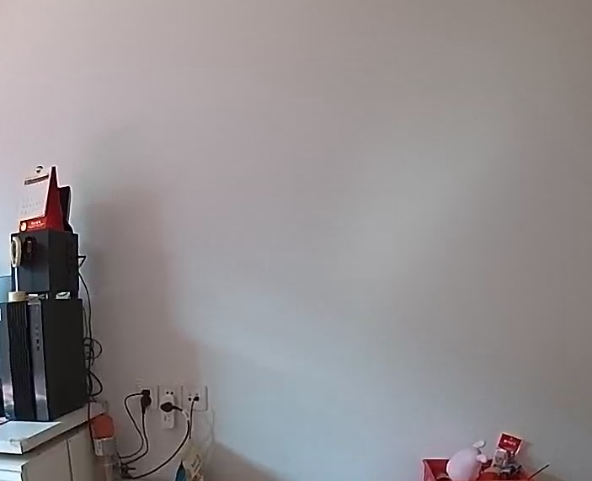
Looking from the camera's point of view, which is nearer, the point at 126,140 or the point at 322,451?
the point at 322,451

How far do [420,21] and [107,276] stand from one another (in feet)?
4.82

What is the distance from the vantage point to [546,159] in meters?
1.70

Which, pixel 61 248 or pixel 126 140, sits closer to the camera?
pixel 61 248

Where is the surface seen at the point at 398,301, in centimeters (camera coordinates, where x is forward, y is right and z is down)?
(164.4, 32.9, 18.5)

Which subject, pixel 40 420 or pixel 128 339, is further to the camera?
pixel 128 339

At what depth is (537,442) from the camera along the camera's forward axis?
154.2cm

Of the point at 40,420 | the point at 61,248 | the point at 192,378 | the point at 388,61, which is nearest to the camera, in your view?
the point at 40,420

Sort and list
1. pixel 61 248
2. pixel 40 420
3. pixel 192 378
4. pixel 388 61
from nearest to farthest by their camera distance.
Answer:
pixel 40 420, pixel 61 248, pixel 192 378, pixel 388 61

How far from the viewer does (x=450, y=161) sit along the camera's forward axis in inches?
67.30

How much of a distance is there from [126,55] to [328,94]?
772 mm

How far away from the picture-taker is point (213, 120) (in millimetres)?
1784

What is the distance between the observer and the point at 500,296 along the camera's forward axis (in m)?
1.63

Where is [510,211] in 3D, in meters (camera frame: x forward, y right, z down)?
(1.671, 0.723, -0.136)

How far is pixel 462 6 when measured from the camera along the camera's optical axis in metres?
1.80

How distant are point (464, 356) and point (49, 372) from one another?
4.275 feet

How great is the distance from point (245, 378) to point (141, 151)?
2.884 feet

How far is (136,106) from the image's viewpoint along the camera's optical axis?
71.54 inches

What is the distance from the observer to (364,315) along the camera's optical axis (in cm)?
164.3

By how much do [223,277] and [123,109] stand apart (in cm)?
74.8

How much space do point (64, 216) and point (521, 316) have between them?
153.6 centimetres

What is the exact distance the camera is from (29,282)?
1.44 m

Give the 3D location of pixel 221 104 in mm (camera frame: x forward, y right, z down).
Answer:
(1792, -250, -493)
